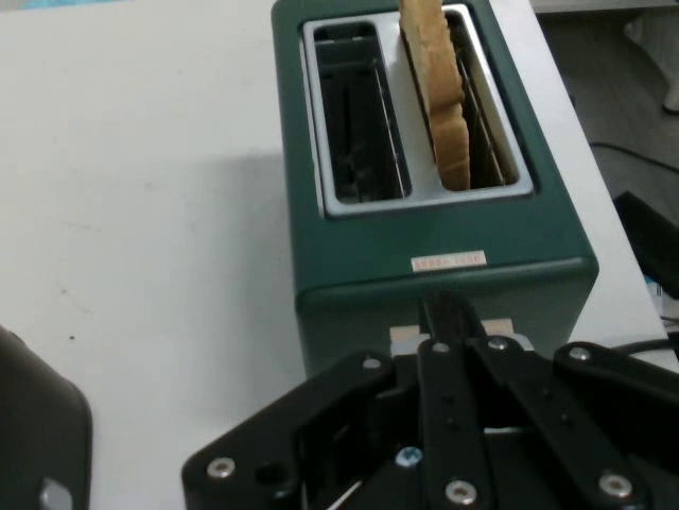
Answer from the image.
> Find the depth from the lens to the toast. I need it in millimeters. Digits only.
275
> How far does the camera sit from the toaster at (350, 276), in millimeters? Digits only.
261
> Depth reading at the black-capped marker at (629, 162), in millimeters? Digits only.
black-capped marker not found
